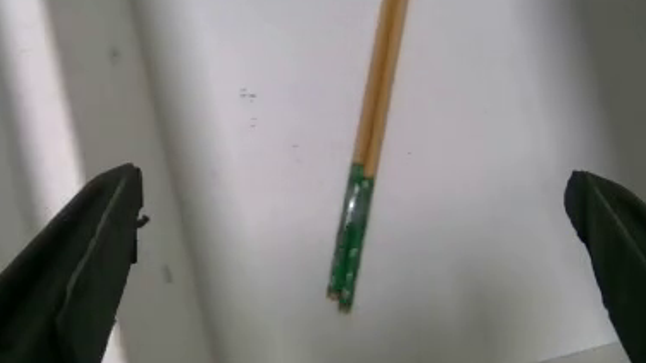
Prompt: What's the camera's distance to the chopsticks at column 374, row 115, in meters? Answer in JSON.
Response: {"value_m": 0.327}

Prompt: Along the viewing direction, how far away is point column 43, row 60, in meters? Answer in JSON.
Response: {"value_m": 0.184}

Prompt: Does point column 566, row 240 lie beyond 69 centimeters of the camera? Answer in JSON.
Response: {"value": false}

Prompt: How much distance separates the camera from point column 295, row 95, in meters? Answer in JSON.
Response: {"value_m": 0.327}

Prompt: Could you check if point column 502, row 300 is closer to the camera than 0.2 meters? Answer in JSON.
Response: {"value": false}

